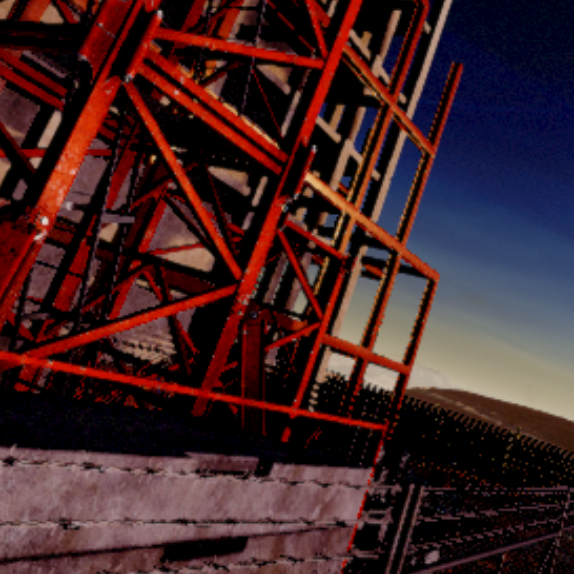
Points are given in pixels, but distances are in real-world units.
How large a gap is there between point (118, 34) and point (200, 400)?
3.38 meters

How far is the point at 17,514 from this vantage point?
3.64 m

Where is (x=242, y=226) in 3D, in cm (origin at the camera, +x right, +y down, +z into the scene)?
(-135, -223, 2353)

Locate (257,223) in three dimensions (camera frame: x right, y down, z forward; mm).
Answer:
(-249, -669, 6816)

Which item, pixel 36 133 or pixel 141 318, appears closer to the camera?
pixel 141 318

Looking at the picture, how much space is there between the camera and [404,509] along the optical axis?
124 inches

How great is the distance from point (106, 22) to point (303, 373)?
8002 mm

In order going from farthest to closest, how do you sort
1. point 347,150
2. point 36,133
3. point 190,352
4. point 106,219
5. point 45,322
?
point 347,150 → point 36,133 → point 190,352 → point 45,322 → point 106,219

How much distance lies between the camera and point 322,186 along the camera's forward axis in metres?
19.8

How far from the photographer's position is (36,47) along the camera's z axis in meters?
5.51

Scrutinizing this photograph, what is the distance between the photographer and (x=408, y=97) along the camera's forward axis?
30.8 metres

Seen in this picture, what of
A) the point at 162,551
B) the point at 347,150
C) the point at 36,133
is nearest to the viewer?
the point at 162,551

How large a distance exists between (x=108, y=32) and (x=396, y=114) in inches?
746

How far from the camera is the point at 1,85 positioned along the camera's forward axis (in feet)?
38.7

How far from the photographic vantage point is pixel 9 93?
20451mm

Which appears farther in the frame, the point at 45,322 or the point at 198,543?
the point at 45,322

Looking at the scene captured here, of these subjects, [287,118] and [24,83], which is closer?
[24,83]

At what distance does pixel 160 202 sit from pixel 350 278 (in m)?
19.2

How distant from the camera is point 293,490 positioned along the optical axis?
5.63 metres

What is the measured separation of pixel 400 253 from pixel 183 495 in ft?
68.8

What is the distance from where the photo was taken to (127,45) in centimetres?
495

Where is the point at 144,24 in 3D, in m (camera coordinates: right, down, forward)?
(-1.02, -1.93, 4.89)

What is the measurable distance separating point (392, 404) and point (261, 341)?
865 inches
